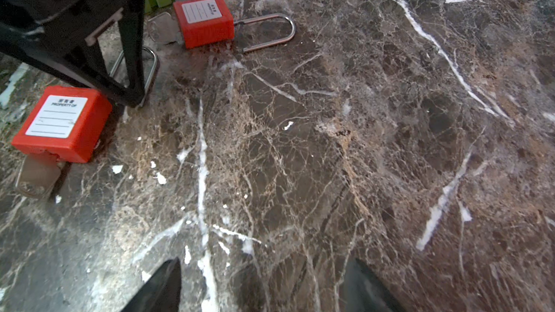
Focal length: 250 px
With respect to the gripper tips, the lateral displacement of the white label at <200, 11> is 5.1 cm to the left.
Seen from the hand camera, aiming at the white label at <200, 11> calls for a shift up.
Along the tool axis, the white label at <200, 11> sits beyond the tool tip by 18.4 cm.
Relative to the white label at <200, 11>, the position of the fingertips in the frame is lower.
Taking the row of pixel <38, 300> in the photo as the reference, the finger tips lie above it.
